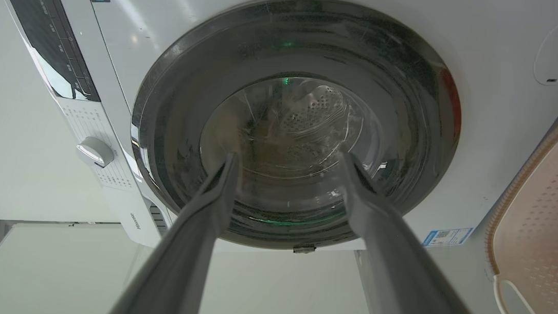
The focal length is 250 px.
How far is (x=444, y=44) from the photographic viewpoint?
322mm

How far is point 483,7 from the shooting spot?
0.296 m

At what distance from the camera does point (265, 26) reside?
0.257 meters

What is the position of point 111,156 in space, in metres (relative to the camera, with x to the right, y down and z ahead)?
(-0.288, -0.002, 0.436)

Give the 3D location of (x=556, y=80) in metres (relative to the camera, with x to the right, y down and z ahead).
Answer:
(0.440, -0.120, 0.364)

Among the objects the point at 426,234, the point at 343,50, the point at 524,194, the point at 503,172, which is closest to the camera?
the point at 343,50

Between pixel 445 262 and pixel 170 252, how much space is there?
881 millimetres

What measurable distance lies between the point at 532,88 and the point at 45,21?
70.5 cm

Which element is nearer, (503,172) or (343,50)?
(343,50)

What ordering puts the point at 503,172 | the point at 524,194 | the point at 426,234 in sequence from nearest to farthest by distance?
the point at 524,194
the point at 503,172
the point at 426,234

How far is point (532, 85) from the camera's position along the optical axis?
1.205ft

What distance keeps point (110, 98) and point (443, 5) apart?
46.5 centimetres

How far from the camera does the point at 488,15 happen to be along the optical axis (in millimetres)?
303

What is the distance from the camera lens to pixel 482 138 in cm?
42.5

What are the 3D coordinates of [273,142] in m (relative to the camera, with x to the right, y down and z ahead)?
(-0.012, -0.028, 0.465)

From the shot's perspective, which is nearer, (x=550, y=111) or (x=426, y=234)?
(x=550, y=111)

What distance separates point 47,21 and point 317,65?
34.5 cm

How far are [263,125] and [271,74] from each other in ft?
0.467

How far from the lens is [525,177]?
0.353 metres

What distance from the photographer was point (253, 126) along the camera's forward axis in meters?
0.437

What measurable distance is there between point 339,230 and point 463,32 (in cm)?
39.4

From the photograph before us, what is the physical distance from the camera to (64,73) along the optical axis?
34.6cm

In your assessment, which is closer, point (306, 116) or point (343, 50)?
point (343, 50)
